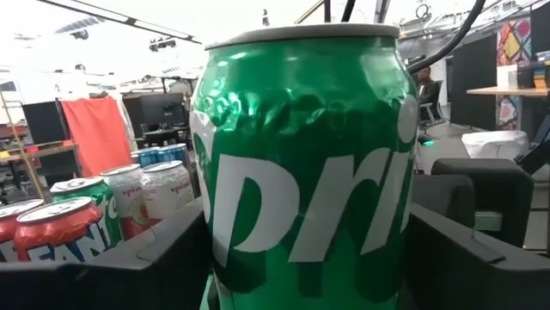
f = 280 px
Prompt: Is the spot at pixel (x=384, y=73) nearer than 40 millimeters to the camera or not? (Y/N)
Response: N

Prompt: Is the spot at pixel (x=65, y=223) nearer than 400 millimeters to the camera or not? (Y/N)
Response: Y

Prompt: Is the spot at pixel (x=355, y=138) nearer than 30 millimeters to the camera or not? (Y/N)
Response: N

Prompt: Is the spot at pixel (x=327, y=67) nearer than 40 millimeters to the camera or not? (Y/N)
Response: N

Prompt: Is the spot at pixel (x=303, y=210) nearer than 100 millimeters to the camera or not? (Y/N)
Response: Y

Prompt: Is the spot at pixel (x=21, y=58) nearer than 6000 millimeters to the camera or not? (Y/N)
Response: Y

